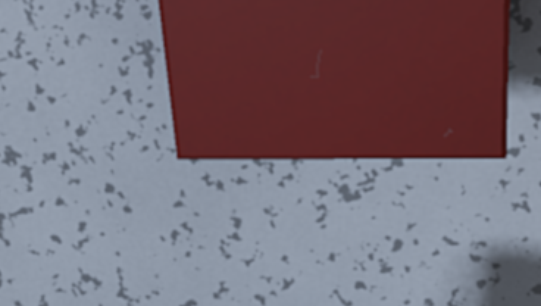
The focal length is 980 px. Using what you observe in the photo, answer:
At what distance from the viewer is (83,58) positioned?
5.66 inches

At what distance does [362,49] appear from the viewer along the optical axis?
99mm

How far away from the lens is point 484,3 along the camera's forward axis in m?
0.10

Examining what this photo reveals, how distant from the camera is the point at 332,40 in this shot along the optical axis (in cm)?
10.0

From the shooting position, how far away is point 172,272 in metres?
0.16
